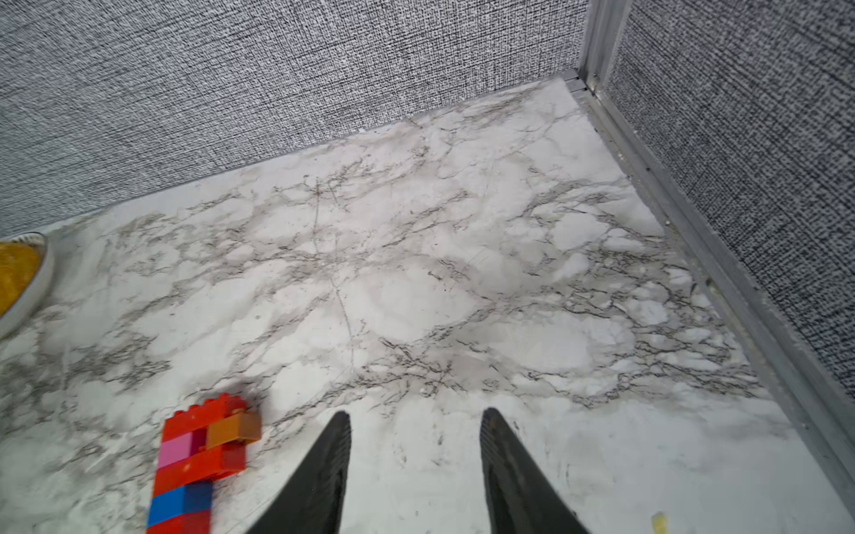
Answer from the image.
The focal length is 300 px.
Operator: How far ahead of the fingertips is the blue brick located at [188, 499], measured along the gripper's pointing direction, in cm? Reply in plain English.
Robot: In the gripper's forward direction, the gap from the tips to the blue brick located at [188, 499] measures 7.6 cm.
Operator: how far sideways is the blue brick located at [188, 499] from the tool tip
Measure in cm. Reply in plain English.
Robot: The side-to-side move that centers the gripper on the blue brick located at [188, 499] is 19.3 cm left.
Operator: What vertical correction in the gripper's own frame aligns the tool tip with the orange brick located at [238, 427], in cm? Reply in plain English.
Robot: The gripper's vertical error to the orange brick located at [238, 427], expressed in its own frame, is 15.6 cm down.
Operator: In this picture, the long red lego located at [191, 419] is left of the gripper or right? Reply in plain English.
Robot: To line up with the long red lego located at [191, 419], the gripper must shift left.
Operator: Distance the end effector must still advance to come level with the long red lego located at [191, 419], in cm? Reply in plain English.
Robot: In the gripper's forward direction, the gap from the tips to the long red lego located at [191, 419] measures 12.2 cm.
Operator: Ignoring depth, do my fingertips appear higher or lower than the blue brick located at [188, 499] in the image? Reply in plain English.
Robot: In the image, the fingertips appear higher than the blue brick located at [188, 499].
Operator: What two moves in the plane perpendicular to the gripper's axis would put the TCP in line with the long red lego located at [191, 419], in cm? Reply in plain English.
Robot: Aligning the claw with the long red lego located at [191, 419] in gripper coordinates takes 21.2 cm left and 16.2 cm down.
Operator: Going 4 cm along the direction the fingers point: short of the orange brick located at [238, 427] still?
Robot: yes
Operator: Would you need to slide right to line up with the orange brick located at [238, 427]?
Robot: no
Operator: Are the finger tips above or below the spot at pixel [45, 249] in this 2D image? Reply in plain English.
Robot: The finger tips appear below the spot at pixel [45, 249] in the 2D image.
